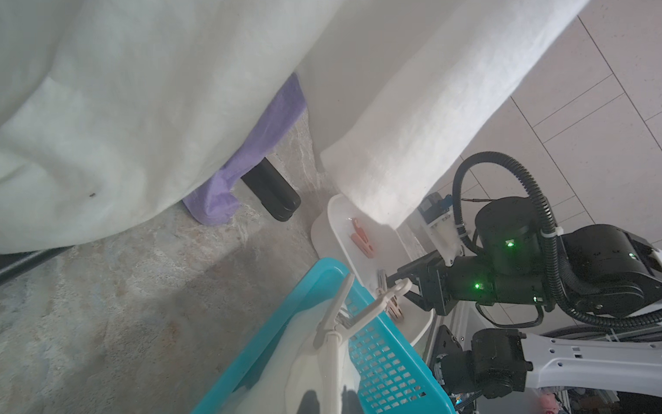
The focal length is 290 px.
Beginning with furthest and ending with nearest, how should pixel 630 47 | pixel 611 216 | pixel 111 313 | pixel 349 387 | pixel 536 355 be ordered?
pixel 611 216, pixel 630 47, pixel 536 355, pixel 111 313, pixel 349 387

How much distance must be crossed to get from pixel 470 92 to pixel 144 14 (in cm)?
16.3

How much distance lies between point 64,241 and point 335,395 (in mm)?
236

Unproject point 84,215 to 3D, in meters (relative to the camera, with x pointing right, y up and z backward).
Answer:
(-0.174, -0.006, -0.205)

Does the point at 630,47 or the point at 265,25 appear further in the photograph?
the point at 630,47

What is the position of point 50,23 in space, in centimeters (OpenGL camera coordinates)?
(-16.7, 10.2, -18.2)

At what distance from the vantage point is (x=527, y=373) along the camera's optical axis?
413 millimetres

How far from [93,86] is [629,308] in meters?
0.488

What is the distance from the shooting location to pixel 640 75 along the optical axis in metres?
0.520

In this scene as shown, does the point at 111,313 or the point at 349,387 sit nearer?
the point at 349,387

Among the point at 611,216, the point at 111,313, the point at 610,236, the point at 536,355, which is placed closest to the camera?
the point at 111,313

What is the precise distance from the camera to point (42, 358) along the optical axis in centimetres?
21.5

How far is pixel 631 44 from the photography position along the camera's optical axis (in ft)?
1.685

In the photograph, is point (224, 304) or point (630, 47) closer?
point (224, 304)

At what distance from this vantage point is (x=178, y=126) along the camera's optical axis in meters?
0.183

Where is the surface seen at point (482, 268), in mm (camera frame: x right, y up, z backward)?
(195, -75, -369)

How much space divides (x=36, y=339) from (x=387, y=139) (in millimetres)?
297

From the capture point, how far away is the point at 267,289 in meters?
0.373

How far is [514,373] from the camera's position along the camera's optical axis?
415mm

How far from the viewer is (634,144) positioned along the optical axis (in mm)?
549

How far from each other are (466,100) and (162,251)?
31.5 cm

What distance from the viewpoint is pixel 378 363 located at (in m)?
0.355

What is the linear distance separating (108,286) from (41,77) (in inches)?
6.50
